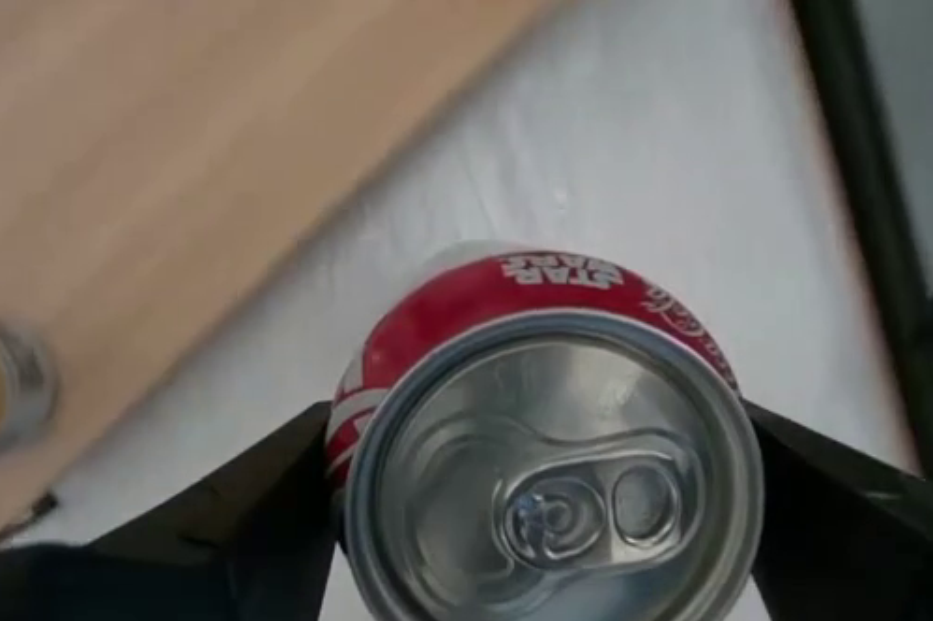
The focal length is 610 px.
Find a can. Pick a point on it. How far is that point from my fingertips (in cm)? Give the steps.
Where the fingertips would meet: pixel (528, 441), depth ≈ 10.9 cm
Can: pixel (545, 474), depth ≈ 8.3 cm
Ahead = object depth − fingertip depth = 8.3 − 10.9 = -2.6 cm
Right of the fingertips ≈ 0.0 cm
Down from the fingertips ≈ 0.0 cm
Distance = √(ahead² + right² + down²) = √((-2.6)² + 0.0² + 0.0²) = 2.6 cm
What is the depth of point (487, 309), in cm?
8.3
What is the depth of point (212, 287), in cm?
24.2
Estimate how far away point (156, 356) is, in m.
0.241
